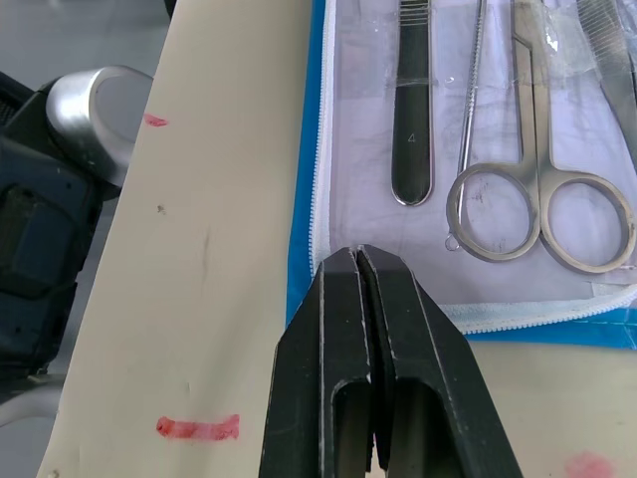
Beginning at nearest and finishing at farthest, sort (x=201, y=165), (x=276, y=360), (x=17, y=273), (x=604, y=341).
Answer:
(x=276, y=360) → (x=604, y=341) → (x=201, y=165) → (x=17, y=273)

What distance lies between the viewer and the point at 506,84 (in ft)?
0.372

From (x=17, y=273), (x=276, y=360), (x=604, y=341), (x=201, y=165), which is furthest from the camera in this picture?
(x=17, y=273)

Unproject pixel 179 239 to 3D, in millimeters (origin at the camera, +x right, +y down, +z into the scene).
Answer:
(-40, 1, 113)

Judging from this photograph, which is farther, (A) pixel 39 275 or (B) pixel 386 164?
(A) pixel 39 275

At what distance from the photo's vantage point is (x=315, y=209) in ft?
0.342

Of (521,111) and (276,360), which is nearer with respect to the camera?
(276,360)

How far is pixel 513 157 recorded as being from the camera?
10.6 centimetres

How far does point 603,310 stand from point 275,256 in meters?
0.083

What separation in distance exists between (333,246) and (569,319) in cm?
5.9

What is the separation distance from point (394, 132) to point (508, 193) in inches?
1.39

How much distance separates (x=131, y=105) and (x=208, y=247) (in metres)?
0.243

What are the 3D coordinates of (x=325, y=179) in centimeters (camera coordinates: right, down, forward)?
(0.2, -1.5, 10.7)

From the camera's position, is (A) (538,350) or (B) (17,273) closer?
(A) (538,350)

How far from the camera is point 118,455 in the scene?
0.099m

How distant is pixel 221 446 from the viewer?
0.096 metres

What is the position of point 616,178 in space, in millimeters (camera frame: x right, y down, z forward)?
(79, -15, 102)

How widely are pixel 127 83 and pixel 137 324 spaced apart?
26.0 cm

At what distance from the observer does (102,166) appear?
0.298 m

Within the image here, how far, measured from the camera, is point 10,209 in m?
0.254

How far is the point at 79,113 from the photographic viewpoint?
0.922 feet

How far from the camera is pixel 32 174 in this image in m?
0.267

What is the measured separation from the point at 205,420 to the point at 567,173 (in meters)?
0.115
